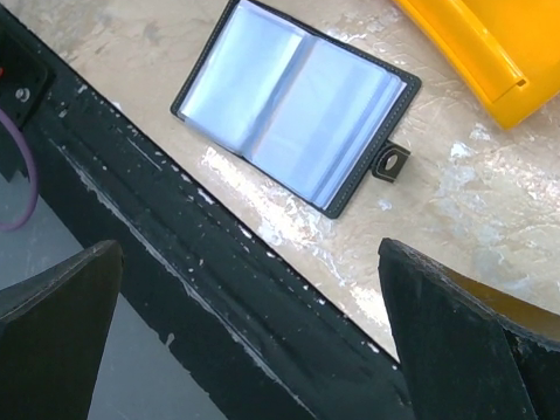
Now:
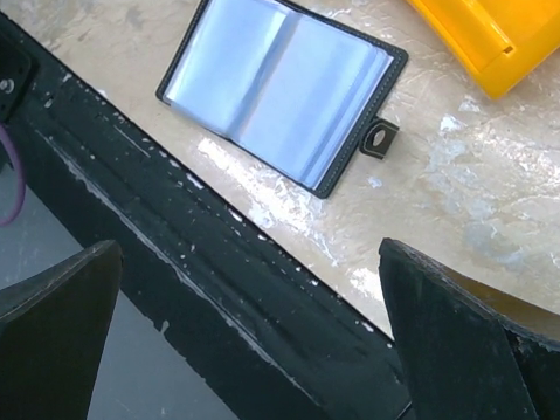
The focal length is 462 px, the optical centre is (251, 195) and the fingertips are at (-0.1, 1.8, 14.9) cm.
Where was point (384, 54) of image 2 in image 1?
[397, 80]
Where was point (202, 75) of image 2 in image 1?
[218, 93]
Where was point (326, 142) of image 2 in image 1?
[338, 163]
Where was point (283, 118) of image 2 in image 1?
[296, 138]
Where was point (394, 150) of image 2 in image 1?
[405, 174]
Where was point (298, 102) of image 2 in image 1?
[312, 123]
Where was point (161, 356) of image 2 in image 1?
[165, 368]
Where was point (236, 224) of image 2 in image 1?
[245, 240]
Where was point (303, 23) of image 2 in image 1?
[319, 47]
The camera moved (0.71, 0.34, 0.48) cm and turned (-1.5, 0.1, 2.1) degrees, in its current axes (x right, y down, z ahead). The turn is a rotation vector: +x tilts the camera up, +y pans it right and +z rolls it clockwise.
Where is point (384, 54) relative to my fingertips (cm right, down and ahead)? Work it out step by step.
Same point in image 1: (397, 80)
Lens distortion: small
Without the rotation = (397, 80) rotated by (1.5, -0.1, -2.1) degrees = (393, 62)
Parallax in x = 393 - 384 = 9 px, too small to triangulate
Estimated depth ≈ 27.4 cm
Right of the camera = (x - centre x) * depth / focal length = (384 - 251) * 27.4 / 462 = 7.9 cm
Down from the camera = (y - centre y) * depth / focal length = (54 - 195) * 27.4 / 462 = -8.4 cm
From the fingertips = (right, down, depth) - fingertips = (7.9, -8.4, 27.4) - (-0.1, 1.8, 14.9) = (8.0, -10.2, 12.5) cm
If I closed now, would that point be between the fingertips? no
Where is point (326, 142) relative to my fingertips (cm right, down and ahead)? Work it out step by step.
Same point in image 1: (338, 163)
Lens distortion: small
Without the rotation = (338, 163) rotated by (1.5, -0.1, -2.1) degrees = (336, 148)
Parallax in x = 336 - 326 = 10 px
Pixels from centre = 336 - 251 = 85 px
Depth = (focal length * move right - pixels from centre * move ahead) / parallax = (462 * 0.71 - 85 * 0.48) / 10 = (328.02 - 40.8) / 10 = 287.22 / 10 = 28.7 cm
Right of the camera = (x - centre x) * depth / focal length = (326 - 251) * 28.7 / 462 = 4.7 cm
Down from the camera = (y - centre y) * depth / focal length = (142 - 195) * 28.7 / 462 = -3.3 cm
From the fingertips = (right, down, depth) - fingertips = (4.7, -3.3, 28.7) - (-0.1, 1.8, 14.9) = (4.8, -5.1, 13.8) cm
If I closed now, would that point be between the fingertips? no
